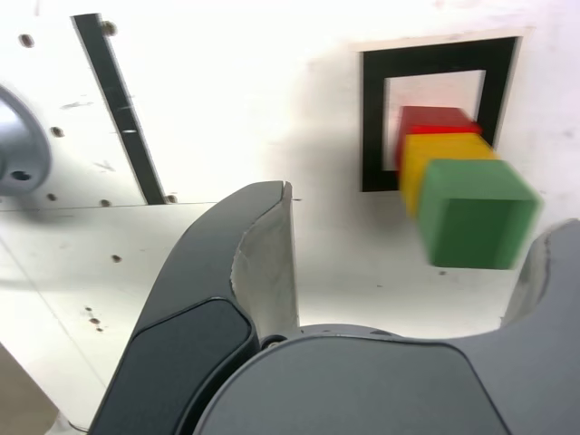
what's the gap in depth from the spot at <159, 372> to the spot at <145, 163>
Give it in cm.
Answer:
23.1 cm
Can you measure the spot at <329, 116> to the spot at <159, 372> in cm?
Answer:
22.6 cm
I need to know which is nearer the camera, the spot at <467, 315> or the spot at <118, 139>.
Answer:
The spot at <118, 139>
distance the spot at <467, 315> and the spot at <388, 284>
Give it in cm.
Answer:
9.3 cm
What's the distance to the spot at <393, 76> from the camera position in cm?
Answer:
23.8 cm
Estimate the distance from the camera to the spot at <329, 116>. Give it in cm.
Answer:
25.8 cm
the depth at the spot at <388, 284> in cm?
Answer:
34.4 cm
